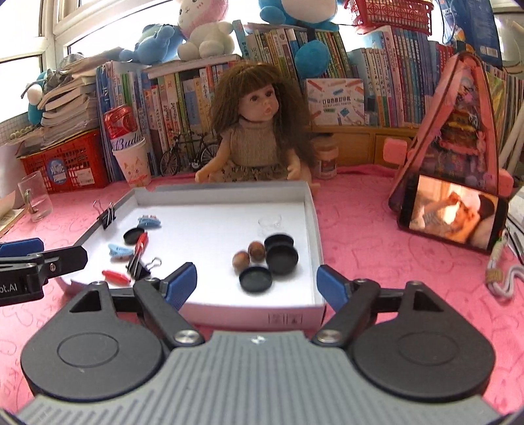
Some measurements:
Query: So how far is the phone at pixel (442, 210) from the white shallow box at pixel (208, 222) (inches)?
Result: 12.8 inches.
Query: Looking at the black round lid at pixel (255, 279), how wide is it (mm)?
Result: 33 millimetres.
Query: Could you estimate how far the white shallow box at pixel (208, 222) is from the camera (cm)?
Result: 34.2 centimetres.
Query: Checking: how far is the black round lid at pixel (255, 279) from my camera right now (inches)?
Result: 9.2 inches.
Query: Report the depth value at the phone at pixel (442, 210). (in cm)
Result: 25.5 centimetres.
